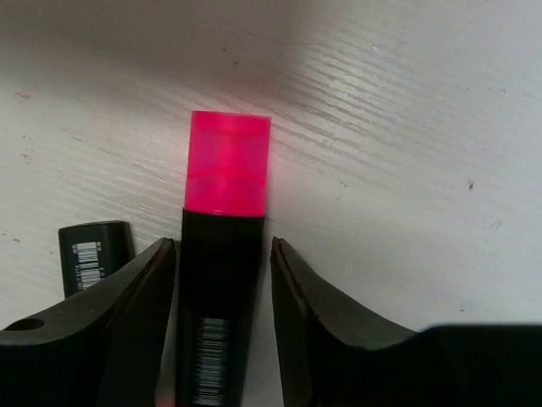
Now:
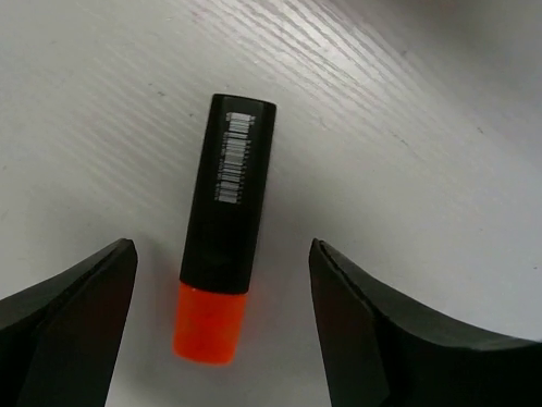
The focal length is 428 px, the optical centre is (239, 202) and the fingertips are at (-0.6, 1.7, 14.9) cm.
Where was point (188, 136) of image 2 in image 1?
[55, 274]
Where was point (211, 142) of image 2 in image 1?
[67, 277]
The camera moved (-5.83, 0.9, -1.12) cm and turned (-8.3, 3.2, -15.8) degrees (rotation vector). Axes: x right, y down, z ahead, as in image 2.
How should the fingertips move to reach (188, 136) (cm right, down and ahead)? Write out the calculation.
In image 1: (55, 274)
Lens distortion: small
Without the rotation = (55, 274) rotated by (8.3, -3.2, 15.8) degrees = (23, 156)
Shift in x = 23 - 188 = -165 px
Pixels from centre = 23 - 239 = -216 px
Depth = (focal length * move right - pixels from centre * move ahead) / shift = (428 * (-5.83) - (-216) * (-1.12)) / (-165) = (-2495.24 - 241.92) / (-165) = -2737.16 / (-165) = 16.6 cm
Right of the camera = (x - centre x) * depth / focal length = (188 - 239) * 16.6 / 428 = -2.0 cm
Down from the camera = (y - centre y) * depth / focal length = (136 - 202) * 16.6 / 428 = -2.6 cm
Offset = (right, down, depth) - fingertips = (-2.0, -2.6, 16.6) - (-0.6, 1.7, 14.9) = (-1.4, -4.3, 1.7) cm
Between the fingers? no
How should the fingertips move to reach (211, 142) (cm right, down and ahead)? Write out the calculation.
In image 1: (67, 277)
Lens distortion: small
Without the rotation = (67, 277) rotated by (8.3, -3.2, 15.8) degrees = (34, 162)
Shift in x = 34 - 211 = -177 px
Pixels from centre = 34 - 239 = -205 px
Depth = (focal length * move right - pixels from centre * move ahead) / shift = (428 * (-5.83) - (-205) * (-1.12)) / (-177) = (-2495.24 - 229.6) / (-177) = -2724.84 / (-177) = 15.4 cm
Right of the camera = (x - centre x) * depth / focal length = (211 - 239) * 15.4 / 428 = -1.0 cm
Down from the camera = (y - centre y) * depth / focal length = (142 - 202) * 15.4 / 428 = -2.2 cm
Offset = (right, down, depth) - fingertips = (-1.0, -2.2, 15.4) - (-0.6, 1.7, 14.9) = (-0.4, -3.9, 0.5) cm
Between the fingers? no
